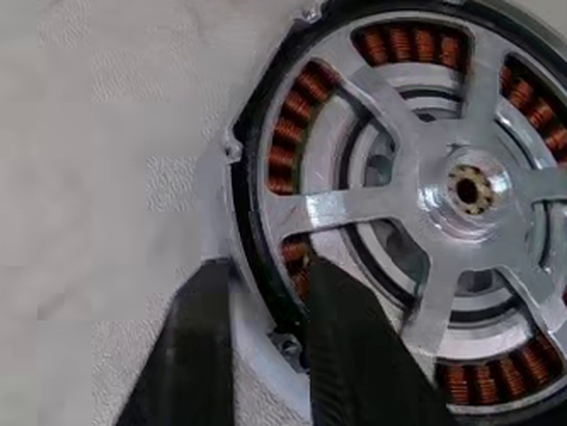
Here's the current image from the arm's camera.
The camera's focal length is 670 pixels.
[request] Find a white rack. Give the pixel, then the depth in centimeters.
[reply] I'd need a view that shows the white rack, and this one doesn't.
[request] depth from camera for the spoked rotor at 457,186
[reply] Roughly 13.0 cm from the viewpoint.
[request] the depth at pixel 164,67?
[reply] That's 15.0 cm.
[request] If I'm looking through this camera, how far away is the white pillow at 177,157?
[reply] I can't find the white pillow in this picture.
